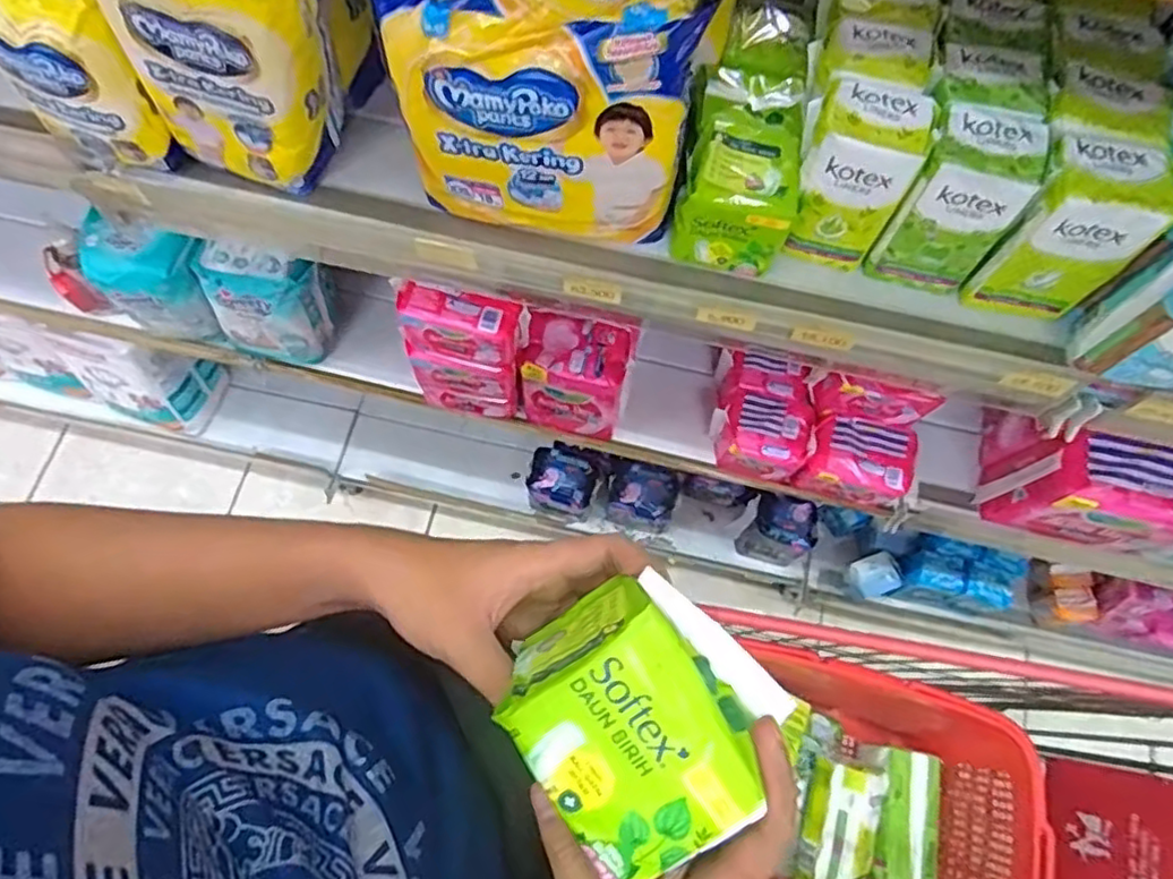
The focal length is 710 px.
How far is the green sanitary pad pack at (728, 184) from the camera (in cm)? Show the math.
Endpoints: (764, 74), (722, 270)
Physical size: about 17.6 cm
Apparent size = sqrt((764 - 722)^2 + (270 - 74)^2) = 200 px
Depth = focal length * physical size / apparent size = 710 * 17.6 / 200 = 62.5 cm
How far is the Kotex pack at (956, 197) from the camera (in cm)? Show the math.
Endpoints: (1017, 85), (929, 290)
Physical size: about 18.6 cm
Apparent size = sqrt((1017 - 929)^2 + (290 - 85)^2) = 223 px
Depth = focal length * physical size / apparent size = 710 * 18.6 / 223 = 59.2 cm
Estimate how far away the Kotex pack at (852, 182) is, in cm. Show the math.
Endpoints: (883, 80), (836, 267)
Physical size: about 16.1 cm
Apparent size = sqrt((883 - 836)^2 + (267 - 80)^2) = 193 px
Depth = focal length * physical size / apparent size = 710 * 16.1 / 193 = 59.2 cm
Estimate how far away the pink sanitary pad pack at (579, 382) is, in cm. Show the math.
Endpoints: (586, 316), (561, 431)
Physical size: about 14.9 cm
Apparent size = sqrt((586 - 561)^2 + (431 - 316)^2) = 118 px
Depth = focal length * physical size / apparent size = 710 * 14.9 / 118 = 89.7 cm
